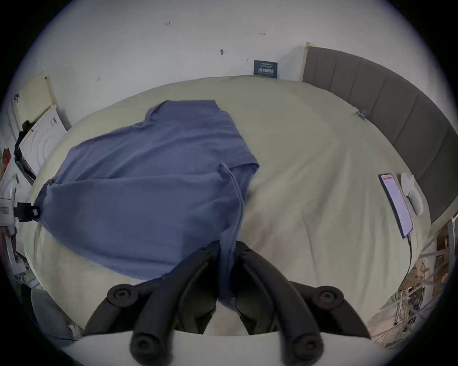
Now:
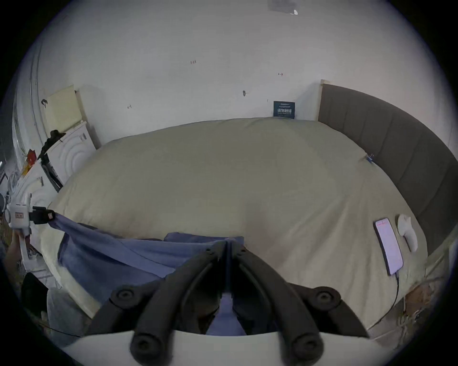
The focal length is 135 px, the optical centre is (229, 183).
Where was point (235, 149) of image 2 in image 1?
[209, 97]
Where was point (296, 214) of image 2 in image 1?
[291, 153]
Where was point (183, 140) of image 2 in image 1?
[153, 98]
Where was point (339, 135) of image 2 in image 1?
[327, 93]
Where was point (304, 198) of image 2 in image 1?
[297, 137]
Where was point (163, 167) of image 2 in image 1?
[127, 124]
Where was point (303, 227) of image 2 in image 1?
[303, 168]
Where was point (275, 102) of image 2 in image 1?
[255, 61]
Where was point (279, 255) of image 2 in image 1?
[276, 205]
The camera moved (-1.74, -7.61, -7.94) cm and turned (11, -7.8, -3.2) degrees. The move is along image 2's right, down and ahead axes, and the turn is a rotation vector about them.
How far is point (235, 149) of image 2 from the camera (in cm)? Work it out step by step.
In image 1: (209, 97)
Lens distortion: too large to triangulate
Estimated depth ≈ 52.0 cm
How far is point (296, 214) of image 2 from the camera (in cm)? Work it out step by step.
In image 1: (291, 153)
Lens distortion: too large to triangulate
Estimated depth ≈ 28.1 cm
